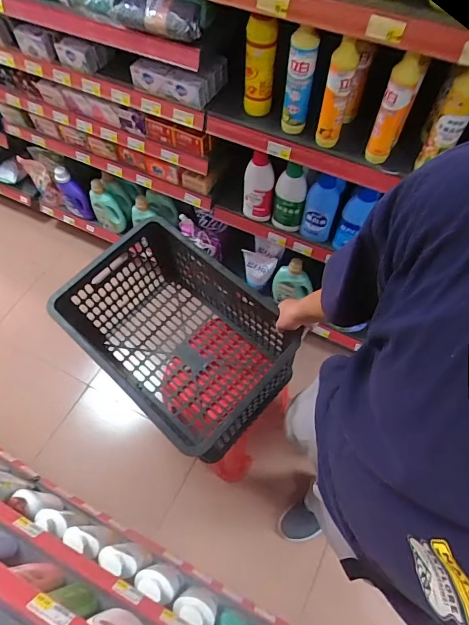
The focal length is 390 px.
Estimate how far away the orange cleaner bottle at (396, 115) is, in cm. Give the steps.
Endpoints: (416, 54), (370, 163)
Real size ~ 23.7 cm
Size in the image = sqrt((416 - 370)**2 + (163 - 54)**2) = 118 px
Depth = focal length * real size / size in the image = 390 * 23.7 / 118 = 78.3 cm
